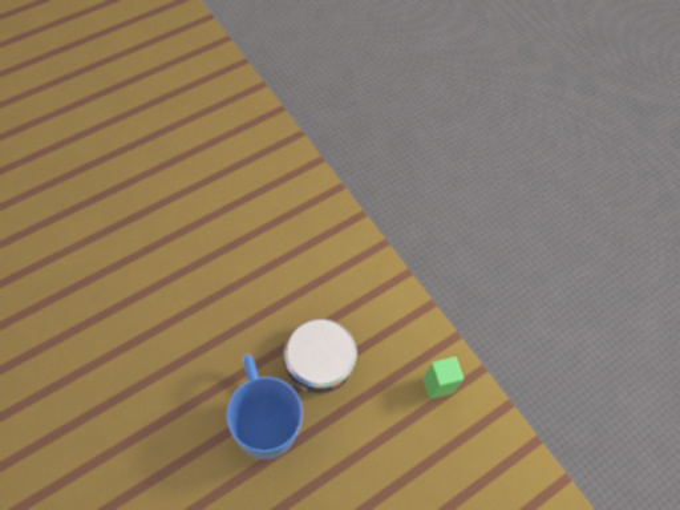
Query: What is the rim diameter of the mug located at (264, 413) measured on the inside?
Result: 0.077 meters
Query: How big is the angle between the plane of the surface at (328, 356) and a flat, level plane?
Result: 0 degrees
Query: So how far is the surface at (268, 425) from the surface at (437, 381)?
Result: 0.200 meters
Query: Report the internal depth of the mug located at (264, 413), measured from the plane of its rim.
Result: 0.065 meters
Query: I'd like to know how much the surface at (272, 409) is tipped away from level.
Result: 0 degrees
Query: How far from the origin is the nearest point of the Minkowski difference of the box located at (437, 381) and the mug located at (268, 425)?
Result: 0.157 meters
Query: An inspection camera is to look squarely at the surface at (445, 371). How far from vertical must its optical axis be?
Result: 0 degrees
